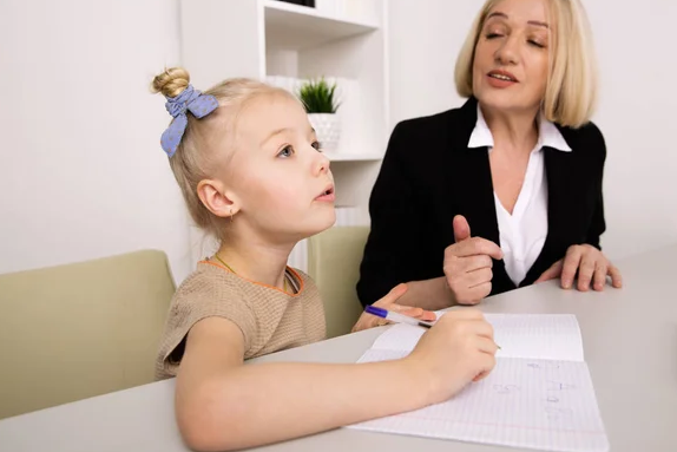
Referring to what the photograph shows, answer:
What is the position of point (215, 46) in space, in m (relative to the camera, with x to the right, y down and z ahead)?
(-0.39, -0.57, 1.94)

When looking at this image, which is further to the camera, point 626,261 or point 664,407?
point 626,261

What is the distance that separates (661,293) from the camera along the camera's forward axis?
113cm

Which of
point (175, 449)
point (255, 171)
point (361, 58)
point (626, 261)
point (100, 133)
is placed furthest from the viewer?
point (361, 58)

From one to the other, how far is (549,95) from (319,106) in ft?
2.81

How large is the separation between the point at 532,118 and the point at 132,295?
1.13m

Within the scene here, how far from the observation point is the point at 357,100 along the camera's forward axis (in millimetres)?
2399

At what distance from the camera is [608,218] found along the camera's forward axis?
207 cm

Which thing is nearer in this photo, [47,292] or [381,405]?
[381,405]

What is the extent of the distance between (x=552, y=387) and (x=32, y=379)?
777 millimetres

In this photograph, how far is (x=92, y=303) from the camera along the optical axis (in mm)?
1064

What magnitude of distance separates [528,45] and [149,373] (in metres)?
1.18

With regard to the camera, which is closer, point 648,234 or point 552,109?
point 552,109

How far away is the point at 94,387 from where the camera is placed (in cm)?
103

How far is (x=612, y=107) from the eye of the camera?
6.58ft

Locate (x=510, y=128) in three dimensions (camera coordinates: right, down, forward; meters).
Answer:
(0.46, -0.26, 1.63)

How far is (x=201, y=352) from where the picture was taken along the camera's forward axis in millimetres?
622

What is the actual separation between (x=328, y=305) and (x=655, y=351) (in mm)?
765

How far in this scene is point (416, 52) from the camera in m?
2.54

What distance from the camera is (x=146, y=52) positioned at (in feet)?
6.58

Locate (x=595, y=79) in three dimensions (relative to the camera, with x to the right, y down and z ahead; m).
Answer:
(0.70, -0.40, 1.65)

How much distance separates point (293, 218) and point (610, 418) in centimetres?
51

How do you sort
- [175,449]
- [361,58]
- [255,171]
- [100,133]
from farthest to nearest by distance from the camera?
[361,58] > [100,133] > [255,171] > [175,449]
